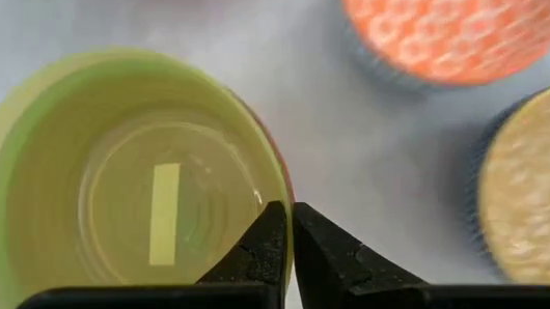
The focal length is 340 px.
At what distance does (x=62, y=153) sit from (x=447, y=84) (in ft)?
0.580

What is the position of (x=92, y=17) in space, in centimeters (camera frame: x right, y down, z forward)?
(-12.7, -9.6, 22.7)

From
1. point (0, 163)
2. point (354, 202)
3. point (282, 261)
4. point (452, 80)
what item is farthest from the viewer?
point (354, 202)

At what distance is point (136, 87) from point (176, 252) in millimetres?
69

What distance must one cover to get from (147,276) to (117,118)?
6.8 centimetres

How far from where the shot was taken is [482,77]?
0.166 metres

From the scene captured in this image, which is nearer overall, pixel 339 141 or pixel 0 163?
pixel 0 163

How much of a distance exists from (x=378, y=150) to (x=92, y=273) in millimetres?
175

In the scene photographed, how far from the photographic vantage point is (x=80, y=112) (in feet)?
0.416

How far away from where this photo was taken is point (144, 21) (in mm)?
227

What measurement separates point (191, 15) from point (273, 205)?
0.583 feet

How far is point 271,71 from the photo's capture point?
0.225 m

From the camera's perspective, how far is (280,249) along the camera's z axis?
0.237ft

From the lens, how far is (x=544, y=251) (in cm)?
20.5

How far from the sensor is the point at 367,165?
0.725ft

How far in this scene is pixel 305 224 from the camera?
0.283 ft

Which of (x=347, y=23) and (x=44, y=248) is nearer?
(x=44, y=248)

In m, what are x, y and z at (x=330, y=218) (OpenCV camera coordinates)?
(0.036, 0.041, 0.219)

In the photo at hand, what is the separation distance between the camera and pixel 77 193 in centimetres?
13.8

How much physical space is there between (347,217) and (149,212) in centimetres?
12.8

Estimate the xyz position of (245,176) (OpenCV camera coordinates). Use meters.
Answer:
(-0.012, 0.009, 0.133)

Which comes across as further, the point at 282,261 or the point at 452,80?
the point at 452,80

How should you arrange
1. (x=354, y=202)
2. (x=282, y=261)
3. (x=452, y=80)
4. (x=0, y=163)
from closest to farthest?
(x=282, y=261) → (x=0, y=163) → (x=452, y=80) → (x=354, y=202)
